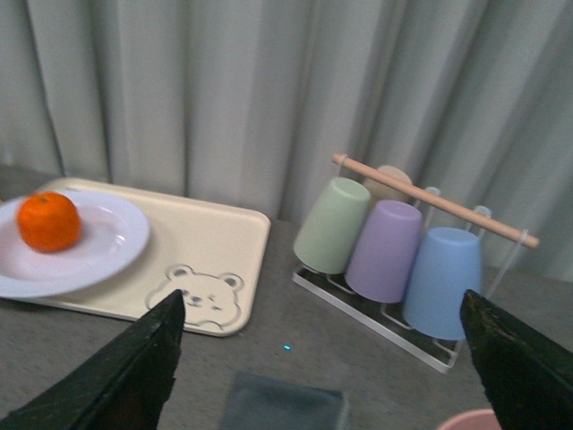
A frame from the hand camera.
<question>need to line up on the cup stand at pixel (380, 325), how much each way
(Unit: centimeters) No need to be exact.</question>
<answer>11 centimetres right, 27 centimetres down</answer>
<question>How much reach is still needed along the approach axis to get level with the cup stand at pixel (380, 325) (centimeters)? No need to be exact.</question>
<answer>about 25 centimetres</answer>
